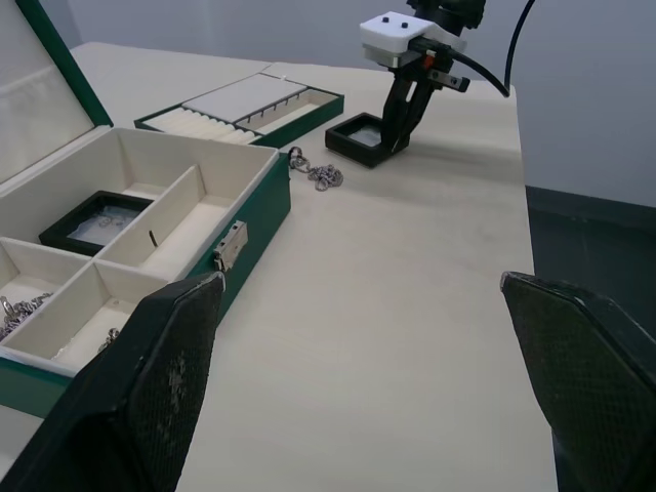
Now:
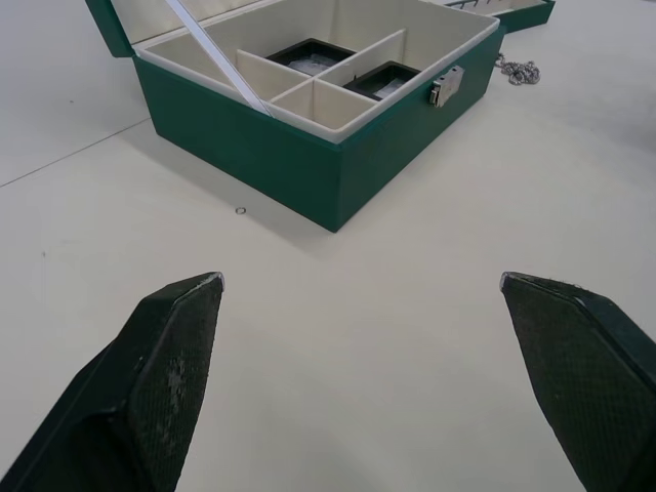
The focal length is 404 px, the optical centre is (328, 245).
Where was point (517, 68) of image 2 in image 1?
[319, 173]
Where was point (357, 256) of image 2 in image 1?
hidden
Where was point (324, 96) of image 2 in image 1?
[112, 275]
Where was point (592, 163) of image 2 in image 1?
[396, 265]
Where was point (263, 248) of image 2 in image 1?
out of view
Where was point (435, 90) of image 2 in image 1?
[217, 259]
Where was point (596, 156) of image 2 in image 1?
[397, 255]
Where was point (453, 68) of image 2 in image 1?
[234, 225]
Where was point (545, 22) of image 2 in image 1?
[342, 111]
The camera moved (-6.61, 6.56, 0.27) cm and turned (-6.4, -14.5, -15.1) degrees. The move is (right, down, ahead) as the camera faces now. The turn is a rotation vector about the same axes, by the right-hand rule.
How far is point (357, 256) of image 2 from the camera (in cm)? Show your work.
In image 1: hidden, so can't triangulate
Depth ≈ 21.9 cm
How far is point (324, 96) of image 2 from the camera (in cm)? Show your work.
In image 1: (112, 275)
Lens distortion: small
With the camera's turn undone = (112, 275) rotated by (6.4, 14.5, 15.1) degrees = (234, 190)
Shift in y = 190 - 96 = 94 px
Pixels from centre = 190 - 245 = -55 px
Depth = (focal length · move down - pixels from centre · move ahead) / shift = (404 · 6.56 - (-55) · 0.27) / 94 = (2650.24 - (-14.85)) / 94 = 2665.09 / 94 = 28.4 cm
